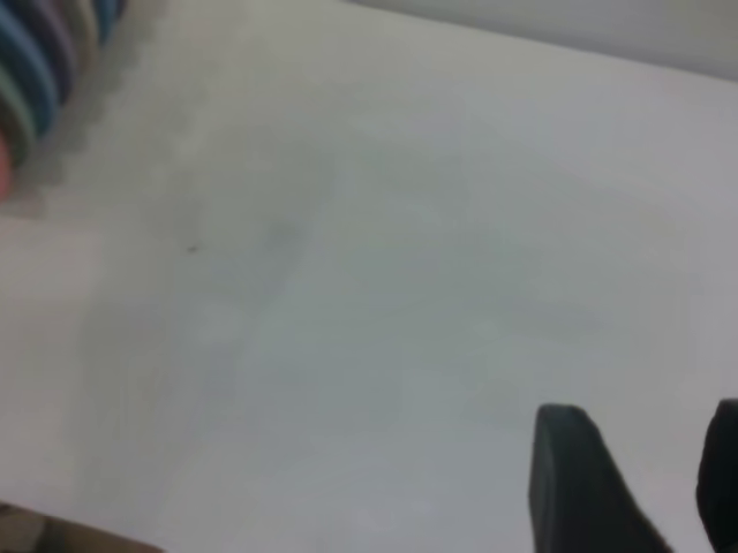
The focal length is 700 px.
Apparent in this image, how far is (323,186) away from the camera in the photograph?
0.666 metres

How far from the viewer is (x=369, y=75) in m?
0.730

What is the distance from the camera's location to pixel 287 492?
0.535m

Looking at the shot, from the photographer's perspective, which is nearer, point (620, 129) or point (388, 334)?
point (388, 334)

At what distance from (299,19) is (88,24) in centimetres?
22.5

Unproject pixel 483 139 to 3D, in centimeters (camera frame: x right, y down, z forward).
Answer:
(11.9, -14.1, 69.2)

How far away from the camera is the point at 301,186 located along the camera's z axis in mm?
666

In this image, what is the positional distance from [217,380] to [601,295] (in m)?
0.337

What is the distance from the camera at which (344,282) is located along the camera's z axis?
61.9 centimetres

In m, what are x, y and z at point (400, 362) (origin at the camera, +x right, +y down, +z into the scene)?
(0.032, 0.067, 0.585)

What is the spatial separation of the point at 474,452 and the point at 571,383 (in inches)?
3.99

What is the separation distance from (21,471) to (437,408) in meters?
0.325

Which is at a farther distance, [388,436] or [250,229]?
[250,229]

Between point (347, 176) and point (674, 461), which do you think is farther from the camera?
point (347, 176)

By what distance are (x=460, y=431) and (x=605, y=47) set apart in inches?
17.53

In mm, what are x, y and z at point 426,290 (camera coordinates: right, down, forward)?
(56, 7, 616)

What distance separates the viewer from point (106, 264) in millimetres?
626

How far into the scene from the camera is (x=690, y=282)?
0.621 meters

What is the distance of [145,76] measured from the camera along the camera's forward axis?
727 millimetres

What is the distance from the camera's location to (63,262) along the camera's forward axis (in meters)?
0.627

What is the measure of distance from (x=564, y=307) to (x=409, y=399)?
0.160 m
